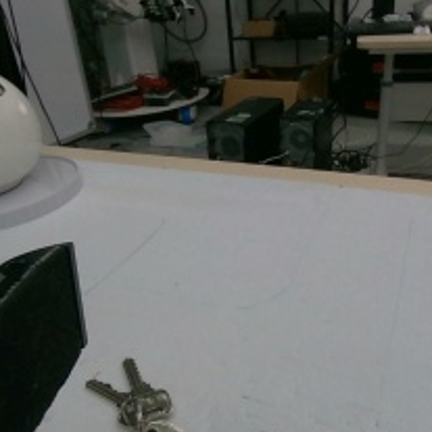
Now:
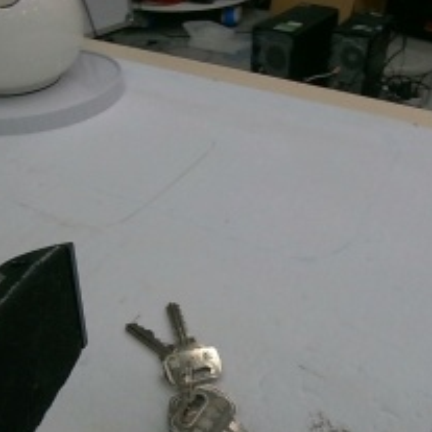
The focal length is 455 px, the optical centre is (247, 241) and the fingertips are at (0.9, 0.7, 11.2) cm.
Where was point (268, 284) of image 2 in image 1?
[213, 332]
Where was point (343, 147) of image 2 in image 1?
[279, 211]
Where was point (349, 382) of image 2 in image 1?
[286, 404]
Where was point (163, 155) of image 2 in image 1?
[119, 236]
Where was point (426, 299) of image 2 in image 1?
[353, 327]
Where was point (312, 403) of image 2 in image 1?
[254, 426]
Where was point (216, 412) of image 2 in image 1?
out of view
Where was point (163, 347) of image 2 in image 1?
[120, 396]
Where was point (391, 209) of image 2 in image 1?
[321, 257]
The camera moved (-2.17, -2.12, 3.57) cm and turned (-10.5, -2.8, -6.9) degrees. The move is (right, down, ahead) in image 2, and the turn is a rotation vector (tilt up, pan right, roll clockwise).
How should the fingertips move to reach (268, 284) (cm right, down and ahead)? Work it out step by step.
Same point in image 1: (213, 332)
Lens distortion: small
Corrected for the turn = (213, 332) rotated by (10.5, 2.8, 6.9) degrees = (230, 244)
Disparity in y = 244 - 284 = -40 px
Pixels from centre = 244 - 241 = 3 px
Depth = (focal length * move down - pixels from centre * move ahead) / disparity = (455 * (-2.12) - 3 * 3.57) / (-40) = (-964.6 - 10.71) / (-40) = -975.31 / (-40) = 24.4 cm
Right of the camera = (x - centre x) * depth / focal length = (268 - 247) * 24.4 / 455 = 1.1 cm
Down from the camera = (y - centre y) * depth / focal length = (284 - 241) * 24.4 / 455 = 2.3 cm
Offset = (right, down, depth) - fingertips = (1.1, 2.3, 24.4) - (0.9, 0.7, 11.2) = (0.2, 1.6, 13.2) cm
Would the fingertips close on that exact spot? no
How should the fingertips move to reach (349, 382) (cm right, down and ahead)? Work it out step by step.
Same point in image 1: (286, 404)
Lens distortion: small
Corrected for the turn = (286, 404) rotated by (10.5, 2.8, 6.9) degrees = (292, 320)
Disparity in y = 320 - 382 = -62 px
Pixels from centre = 320 - 241 = 79 px
Depth = (focal length * move down - pixels from centre * move ahead) / disparity = (455 * (-2.12) - 79 * 3.57) / (-62) = (-964.6 - 282.03) / (-62) = -1246.63 / (-62) = 20.1 cm
Right of the camera = (x - centre x) * depth / focal length = (349 - 247) * 20.1 / 455 = 4.5 cm
Down from the camera = (y - centre y) * depth / focal length = (382 - 241) * 20.1 / 455 = 6.2 cm
Offset = (right, down, depth) - fingertips = (4.5, 6.2, 20.1) - (0.9, 0.7, 11.2) = (3.6, 5.5, 8.9) cm
Would the fingertips close on that exact spot? no
